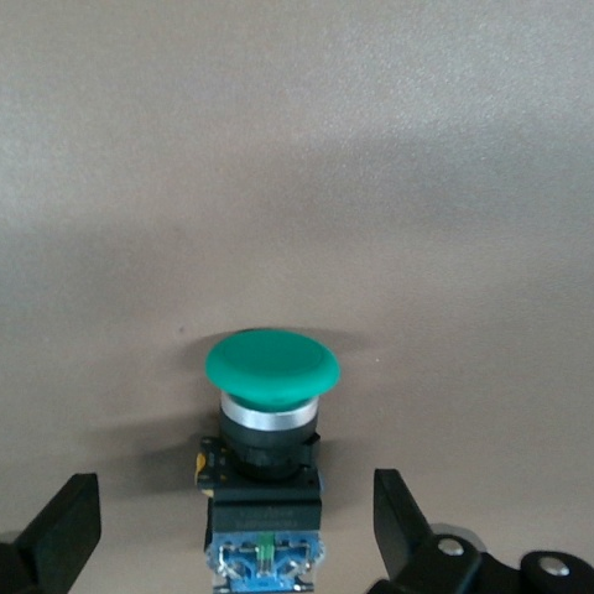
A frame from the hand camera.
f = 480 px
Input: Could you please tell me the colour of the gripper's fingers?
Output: The gripper's fingers are black.
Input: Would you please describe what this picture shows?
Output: A push-button switch with a green mushroom-shaped cap, a silver ring and a black and clear blue body lies on a plain greyish-beige surface, with two black gripper fingers at the lower edges.
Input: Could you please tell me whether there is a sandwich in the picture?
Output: No, there is no sandwich in the picture.
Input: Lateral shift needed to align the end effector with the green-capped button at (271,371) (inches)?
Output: right: 0.4 inches
